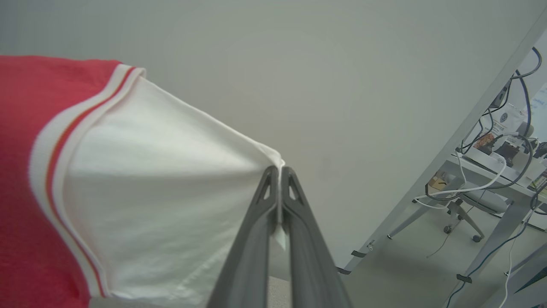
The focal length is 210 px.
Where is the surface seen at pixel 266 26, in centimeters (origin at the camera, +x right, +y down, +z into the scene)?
(-1.2, -25.7, 42.3)

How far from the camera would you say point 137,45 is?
466mm

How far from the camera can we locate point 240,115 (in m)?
0.509

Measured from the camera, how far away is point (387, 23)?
1.296ft

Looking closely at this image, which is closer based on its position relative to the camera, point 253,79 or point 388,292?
point 253,79

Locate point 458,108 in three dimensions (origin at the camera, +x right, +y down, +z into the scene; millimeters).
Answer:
(402, -95, 442)

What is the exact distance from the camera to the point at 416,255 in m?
1.456

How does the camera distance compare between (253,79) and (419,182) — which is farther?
(419,182)

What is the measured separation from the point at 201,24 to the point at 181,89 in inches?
5.88

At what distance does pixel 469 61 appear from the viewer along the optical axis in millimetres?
402

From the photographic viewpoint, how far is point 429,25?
1.268ft

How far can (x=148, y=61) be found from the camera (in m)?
0.478

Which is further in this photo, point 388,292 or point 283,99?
point 388,292

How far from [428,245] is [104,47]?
2.206m

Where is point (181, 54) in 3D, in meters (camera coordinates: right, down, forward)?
(-0.205, -0.219, 0.465)

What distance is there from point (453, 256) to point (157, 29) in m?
2.272

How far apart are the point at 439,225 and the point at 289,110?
2.279m

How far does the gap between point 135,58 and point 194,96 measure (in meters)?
0.158

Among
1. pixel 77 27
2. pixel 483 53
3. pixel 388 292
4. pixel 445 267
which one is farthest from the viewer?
pixel 445 267

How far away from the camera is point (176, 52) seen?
0.464 meters

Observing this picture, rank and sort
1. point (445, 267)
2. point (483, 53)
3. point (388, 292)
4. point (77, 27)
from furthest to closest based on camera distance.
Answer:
point (445, 267) > point (388, 292) > point (77, 27) > point (483, 53)

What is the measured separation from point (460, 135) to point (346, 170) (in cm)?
26.0

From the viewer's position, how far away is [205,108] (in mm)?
509
